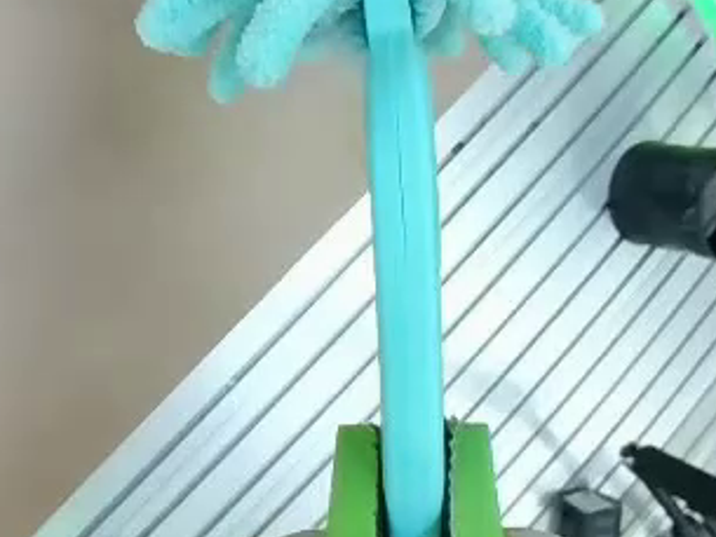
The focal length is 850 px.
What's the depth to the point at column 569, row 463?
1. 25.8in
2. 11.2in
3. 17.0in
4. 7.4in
1.
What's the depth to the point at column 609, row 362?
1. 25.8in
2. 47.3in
1.
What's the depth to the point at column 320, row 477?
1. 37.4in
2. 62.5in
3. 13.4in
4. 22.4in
4.
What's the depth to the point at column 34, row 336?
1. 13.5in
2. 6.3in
1.
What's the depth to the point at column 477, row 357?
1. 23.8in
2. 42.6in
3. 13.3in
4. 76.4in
1.
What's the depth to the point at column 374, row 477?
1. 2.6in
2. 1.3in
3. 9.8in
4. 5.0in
4.
